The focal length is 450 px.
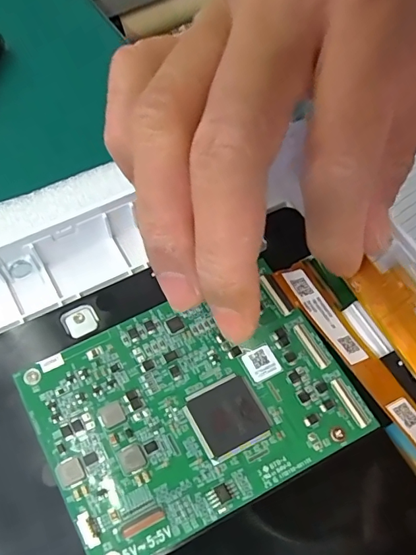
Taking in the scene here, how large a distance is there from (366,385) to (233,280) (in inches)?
2.41

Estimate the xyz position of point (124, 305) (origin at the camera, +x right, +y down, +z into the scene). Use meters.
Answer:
(-0.030, 0.011, 0.163)

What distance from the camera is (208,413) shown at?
0.136m

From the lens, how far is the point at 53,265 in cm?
17.6

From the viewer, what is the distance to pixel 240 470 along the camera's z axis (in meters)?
0.128

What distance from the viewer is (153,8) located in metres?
0.384

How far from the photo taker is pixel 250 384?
0.142m

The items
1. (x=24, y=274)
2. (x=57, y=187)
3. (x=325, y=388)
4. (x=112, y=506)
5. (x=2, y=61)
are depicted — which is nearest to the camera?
(x=112, y=506)

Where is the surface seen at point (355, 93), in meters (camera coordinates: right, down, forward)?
(0.035, -0.042, 0.120)

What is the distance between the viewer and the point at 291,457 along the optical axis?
0.429 ft

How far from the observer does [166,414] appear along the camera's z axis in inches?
5.35

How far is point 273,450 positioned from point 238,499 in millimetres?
18

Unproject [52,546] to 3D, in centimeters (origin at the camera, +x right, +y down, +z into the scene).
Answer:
(-4.6, 7.8, 12.0)

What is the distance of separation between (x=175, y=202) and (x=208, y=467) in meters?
0.076

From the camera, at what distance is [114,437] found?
131 mm

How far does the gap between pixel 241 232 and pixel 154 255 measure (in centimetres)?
2.6

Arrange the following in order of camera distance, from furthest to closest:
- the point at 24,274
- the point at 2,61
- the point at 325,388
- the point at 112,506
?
the point at 2,61 > the point at 24,274 > the point at 325,388 > the point at 112,506

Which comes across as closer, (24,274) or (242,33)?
(242,33)

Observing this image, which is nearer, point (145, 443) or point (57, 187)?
point (145, 443)

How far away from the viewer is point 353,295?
16.5 centimetres

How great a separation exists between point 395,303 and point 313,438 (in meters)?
0.053
